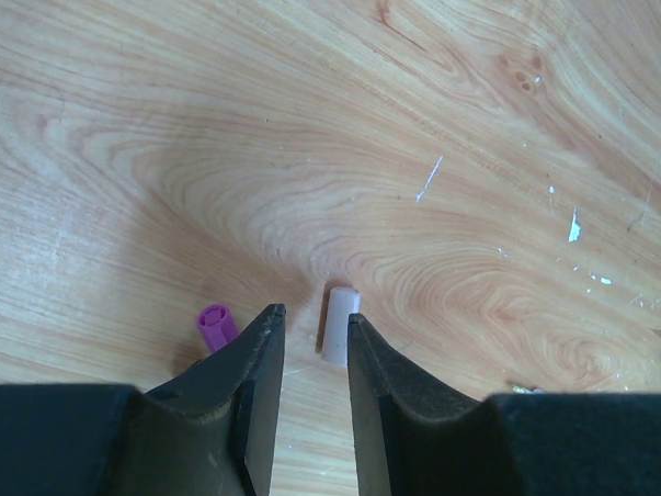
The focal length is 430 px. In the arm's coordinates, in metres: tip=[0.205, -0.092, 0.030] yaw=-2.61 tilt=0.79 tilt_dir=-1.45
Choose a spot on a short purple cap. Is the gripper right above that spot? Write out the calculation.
Short purple cap: at (216, 326)
Going straight down, the gripper lands at: (294, 304)
Error right in the image ≈ -0.032 m
Error up in the image ≈ -0.002 m
Image right, in the arm's axes = (cos(yaw), sin(yaw)) = (cos(-2.61), sin(-2.61)) = (-0.862, -0.507)
Image up, in the arm's axes = (-sin(yaw), cos(yaw)) = (0.507, -0.862)
Move = error right × image right + error up × image up = -0.032 × (-0.862, -0.507) + (-0.002) × (0.507, -0.862) = (0.027, 0.018) m
New position = tip + move = (0.205, -0.092) + (0.027, 0.018) = (0.232, -0.074) m
Distance to move = √(0.027² + 0.018²) = 0.032 m
Lined up (within 0.02 m)? 0.032 ≥ 0.02, so no
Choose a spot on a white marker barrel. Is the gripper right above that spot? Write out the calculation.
White marker barrel: at (345, 299)
Going straight down, the gripper lands at: (294, 304)
Error right in the image ≈ 0.019 m
Error up in the image ≈ 0.003 m
Image right, in the arm's axes = (cos(yaw), sin(yaw)) = (cos(-2.61), sin(-2.61)) = (-0.862, -0.507)
Image up, in the arm's axes = (-sin(yaw), cos(yaw)) = (0.507, -0.862)
Move = error right × image right + error up × image up = 0.019 × (-0.862, -0.507) + 0.003 × (0.507, -0.862) = (-0.015, -0.012) m
New position = tip + move = (0.205, -0.092) + (-0.015, -0.012) = (0.190, -0.104) m
Distance to move = √((-0.015)² + (-0.012)²) = 0.019 m
Lined up (within 0.02 m)? 0.019 < 0.02, so yes
